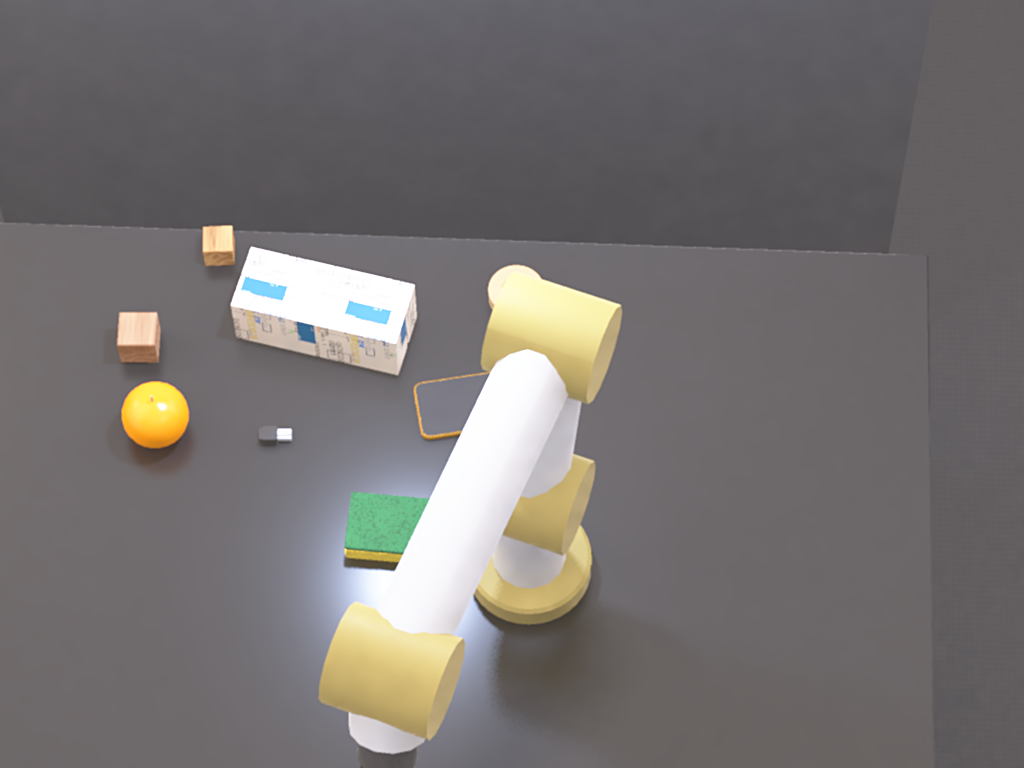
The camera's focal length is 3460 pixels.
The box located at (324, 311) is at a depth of 381 centimetres.
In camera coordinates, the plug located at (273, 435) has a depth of 381 centimetres.
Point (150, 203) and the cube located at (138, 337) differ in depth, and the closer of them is the cube located at (138, 337).
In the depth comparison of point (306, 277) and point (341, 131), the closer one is point (306, 277).
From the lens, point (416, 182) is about 452 centimetres away.
